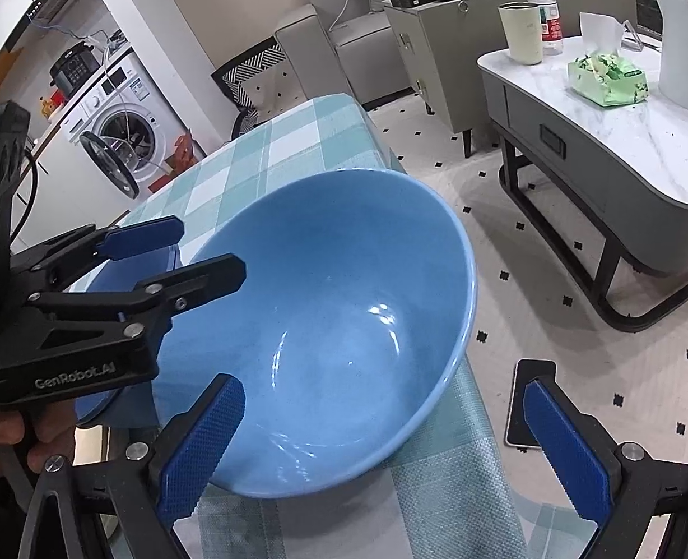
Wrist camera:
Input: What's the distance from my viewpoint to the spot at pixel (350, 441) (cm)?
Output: 16.0
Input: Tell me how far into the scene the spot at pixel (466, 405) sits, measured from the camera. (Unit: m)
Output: 0.170
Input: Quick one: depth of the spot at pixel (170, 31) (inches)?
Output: 50.7
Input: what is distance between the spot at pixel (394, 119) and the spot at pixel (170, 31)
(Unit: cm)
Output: 132.1
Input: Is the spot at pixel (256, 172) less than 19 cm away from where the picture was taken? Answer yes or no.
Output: no
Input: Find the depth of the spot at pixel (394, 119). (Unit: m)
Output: 1.284
